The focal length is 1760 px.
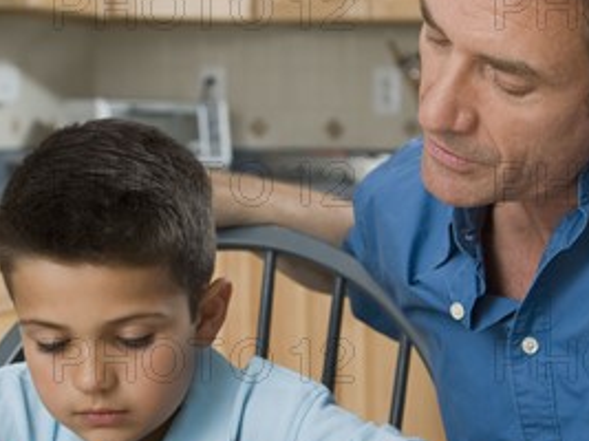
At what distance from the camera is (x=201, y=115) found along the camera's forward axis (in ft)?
16.7

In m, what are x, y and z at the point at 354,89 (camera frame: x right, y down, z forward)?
(0.18, -0.39, 5.21)

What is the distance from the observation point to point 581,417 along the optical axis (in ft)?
5.08

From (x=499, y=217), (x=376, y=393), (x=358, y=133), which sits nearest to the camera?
(x=499, y=217)

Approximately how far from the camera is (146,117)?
504 centimetres

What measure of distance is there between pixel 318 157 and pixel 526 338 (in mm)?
3510

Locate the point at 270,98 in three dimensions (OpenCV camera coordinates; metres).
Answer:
(-0.07, -0.37, 5.29)

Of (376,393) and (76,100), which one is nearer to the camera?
(376,393)

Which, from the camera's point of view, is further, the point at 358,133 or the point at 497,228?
the point at 358,133

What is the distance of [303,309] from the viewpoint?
420cm

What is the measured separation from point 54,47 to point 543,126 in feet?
12.6

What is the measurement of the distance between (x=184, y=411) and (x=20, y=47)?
11.8ft

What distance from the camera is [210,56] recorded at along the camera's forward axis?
17.5 feet

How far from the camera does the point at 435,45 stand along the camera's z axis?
1.44 meters

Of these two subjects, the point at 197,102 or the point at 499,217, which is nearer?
the point at 499,217

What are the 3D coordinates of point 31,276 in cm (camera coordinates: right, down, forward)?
(-20, 4, 136)

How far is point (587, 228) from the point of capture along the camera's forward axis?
1.51 meters

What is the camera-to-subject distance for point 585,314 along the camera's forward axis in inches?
60.1

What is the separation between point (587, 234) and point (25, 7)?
2.98 m

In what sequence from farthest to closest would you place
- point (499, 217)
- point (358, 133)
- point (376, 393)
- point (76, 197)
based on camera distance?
1. point (358, 133)
2. point (376, 393)
3. point (499, 217)
4. point (76, 197)

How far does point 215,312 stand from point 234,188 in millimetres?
302

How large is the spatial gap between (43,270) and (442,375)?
1.49 feet

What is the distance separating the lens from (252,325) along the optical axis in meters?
4.22
